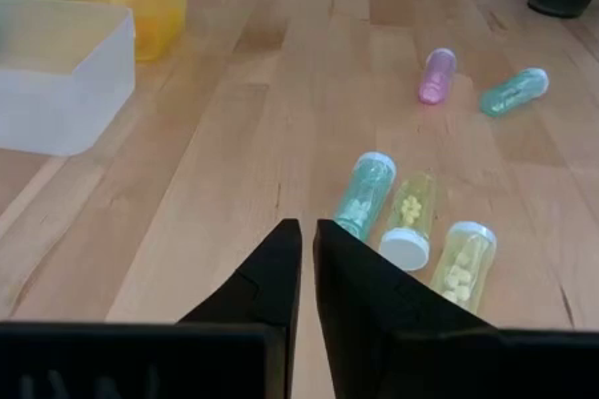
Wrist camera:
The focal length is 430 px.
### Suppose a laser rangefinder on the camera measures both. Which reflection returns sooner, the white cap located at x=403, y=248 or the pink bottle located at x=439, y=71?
the white cap

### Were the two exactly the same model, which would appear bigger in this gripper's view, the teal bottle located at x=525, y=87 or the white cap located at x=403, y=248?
the white cap

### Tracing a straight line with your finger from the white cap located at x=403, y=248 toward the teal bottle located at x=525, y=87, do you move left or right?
right

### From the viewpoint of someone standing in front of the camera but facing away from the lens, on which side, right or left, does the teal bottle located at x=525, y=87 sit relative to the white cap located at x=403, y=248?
right

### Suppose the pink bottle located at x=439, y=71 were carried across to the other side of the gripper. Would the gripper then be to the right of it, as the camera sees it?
yes

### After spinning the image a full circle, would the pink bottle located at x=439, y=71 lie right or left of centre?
right

